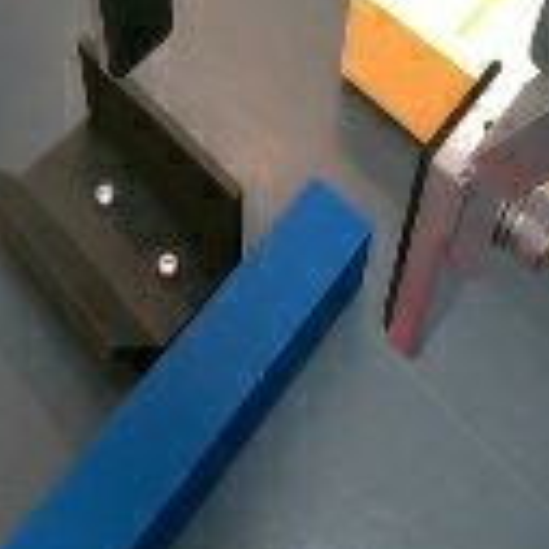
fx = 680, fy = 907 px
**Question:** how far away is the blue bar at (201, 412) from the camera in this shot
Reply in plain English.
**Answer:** The distance between the camera and the blue bar at (201, 412) comes out to 11.0 in.

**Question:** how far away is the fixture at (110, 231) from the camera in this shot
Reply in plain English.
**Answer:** The distance between the camera and the fixture at (110, 231) comes out to 14.0 in.

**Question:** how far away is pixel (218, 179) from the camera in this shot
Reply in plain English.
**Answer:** The distance between the camera and pixel (218, 179) comes out to 12.6 in.

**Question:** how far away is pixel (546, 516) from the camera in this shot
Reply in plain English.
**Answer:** The distance between the camera and pixel (546, 516) comes out to 12.1 in.

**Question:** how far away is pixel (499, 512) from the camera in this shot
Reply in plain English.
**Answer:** The distance between the camera and pixel (499, 512) comes out to 12.1 in.

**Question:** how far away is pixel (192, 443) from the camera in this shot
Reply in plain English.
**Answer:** The distance between the camera and pixel (192, 443) comes out to 10.8 in.

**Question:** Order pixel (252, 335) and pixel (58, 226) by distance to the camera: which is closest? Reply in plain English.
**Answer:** When pixel (252, 335) and pixel (58, 226) are compared by distance to the camera, the closer is pixel (252, 335).

